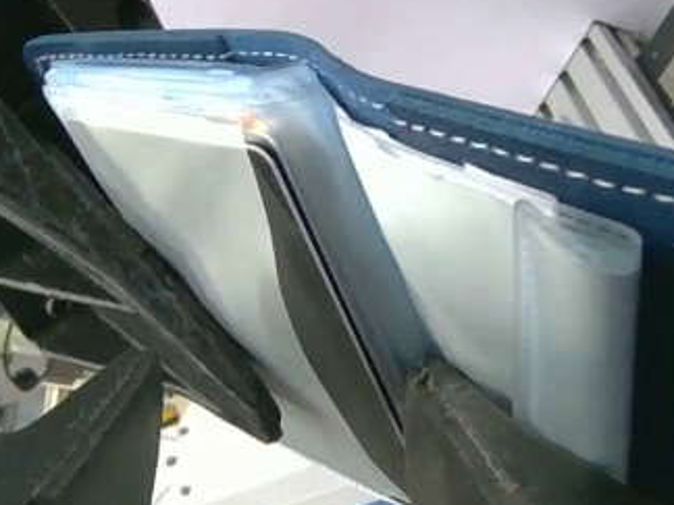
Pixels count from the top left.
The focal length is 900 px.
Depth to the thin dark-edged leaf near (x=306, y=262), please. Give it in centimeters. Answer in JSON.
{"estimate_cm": 13.4}
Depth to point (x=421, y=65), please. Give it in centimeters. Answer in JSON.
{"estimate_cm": 66.0}
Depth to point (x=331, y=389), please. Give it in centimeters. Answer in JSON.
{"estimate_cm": 15.3}
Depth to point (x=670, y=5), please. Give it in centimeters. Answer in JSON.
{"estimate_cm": 64.9}
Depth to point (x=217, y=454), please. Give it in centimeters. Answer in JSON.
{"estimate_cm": 40.4}
